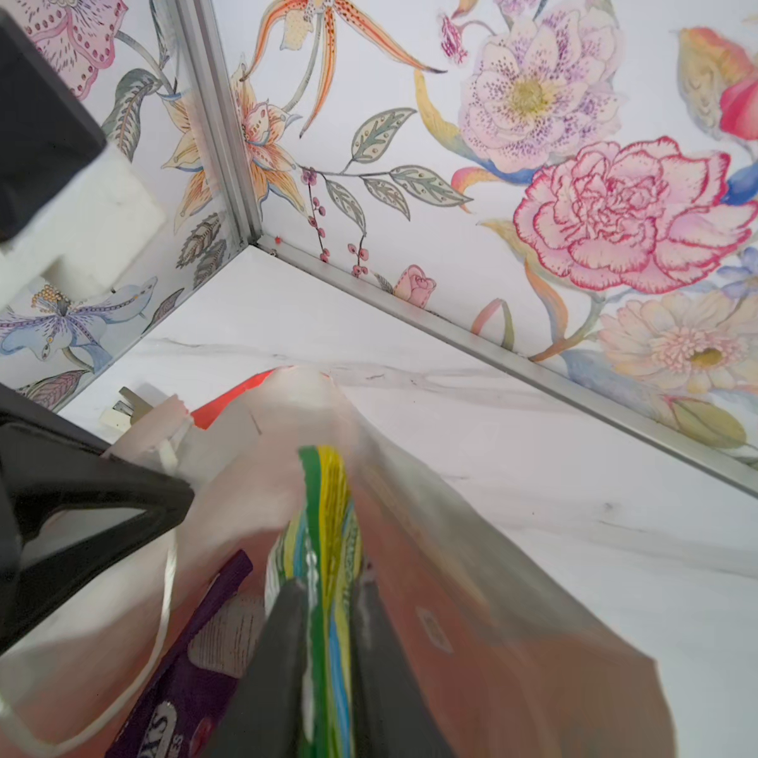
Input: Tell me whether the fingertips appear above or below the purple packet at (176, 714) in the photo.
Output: In the photo, the fingertips are above the purple packet at (176, 714).
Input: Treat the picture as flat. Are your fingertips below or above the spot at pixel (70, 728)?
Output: The fingertips appear above the spot at pixel (70, 728) in the picture.
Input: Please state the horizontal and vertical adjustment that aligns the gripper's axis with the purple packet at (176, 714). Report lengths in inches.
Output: Go 3.0 inches left and 6.3 inches down.
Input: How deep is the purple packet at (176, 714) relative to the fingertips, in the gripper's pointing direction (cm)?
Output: 5.6 centimeters.
